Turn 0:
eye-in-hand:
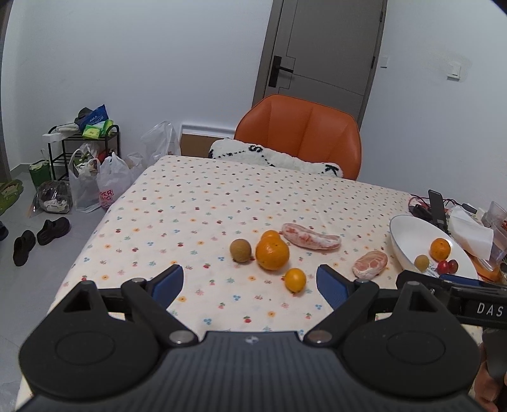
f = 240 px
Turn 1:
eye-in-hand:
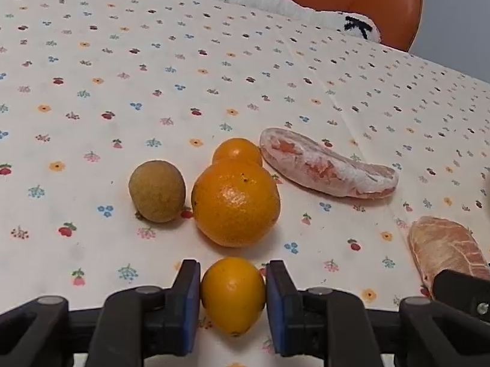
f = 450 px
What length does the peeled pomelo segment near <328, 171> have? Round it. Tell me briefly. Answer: Best guess, 8 centimetres.
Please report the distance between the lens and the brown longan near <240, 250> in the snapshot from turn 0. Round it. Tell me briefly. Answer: About 27 centimetres from the camera.
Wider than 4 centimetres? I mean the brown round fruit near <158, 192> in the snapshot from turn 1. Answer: Nope.
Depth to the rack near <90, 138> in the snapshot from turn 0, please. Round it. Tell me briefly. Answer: It's 137 centimetres away.
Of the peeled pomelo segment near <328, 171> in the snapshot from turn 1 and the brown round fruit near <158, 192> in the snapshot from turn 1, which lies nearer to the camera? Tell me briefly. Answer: The brown round fruit is the nearer one.
